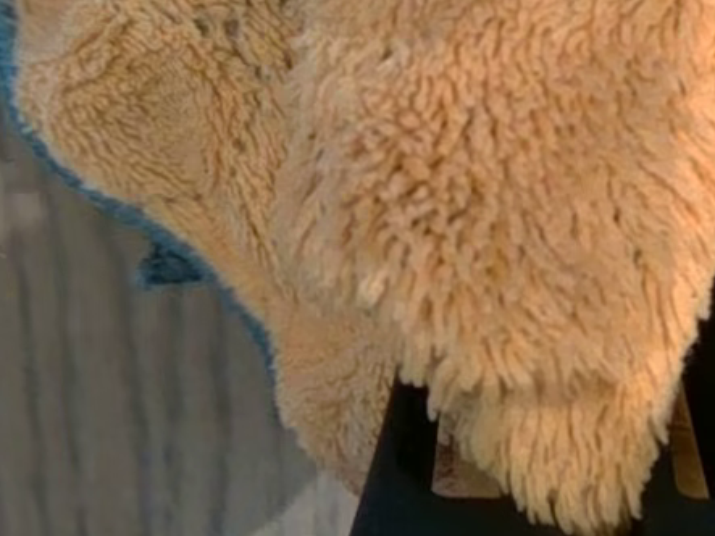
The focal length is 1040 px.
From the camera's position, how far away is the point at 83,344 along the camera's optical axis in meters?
0.173

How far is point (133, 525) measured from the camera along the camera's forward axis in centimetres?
18.7

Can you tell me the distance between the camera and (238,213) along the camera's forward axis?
5.23 inches

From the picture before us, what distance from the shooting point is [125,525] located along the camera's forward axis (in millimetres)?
187

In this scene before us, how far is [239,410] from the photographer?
0.596 ft

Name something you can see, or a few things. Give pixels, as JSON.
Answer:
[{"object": "cloth", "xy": [473, 29]}]

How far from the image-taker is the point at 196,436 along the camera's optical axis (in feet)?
0.599

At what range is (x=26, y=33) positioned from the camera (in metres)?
0.140

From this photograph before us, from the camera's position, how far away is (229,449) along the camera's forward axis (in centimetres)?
18.4

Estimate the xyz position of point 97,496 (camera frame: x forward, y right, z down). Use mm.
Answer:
(184, -44, 38)
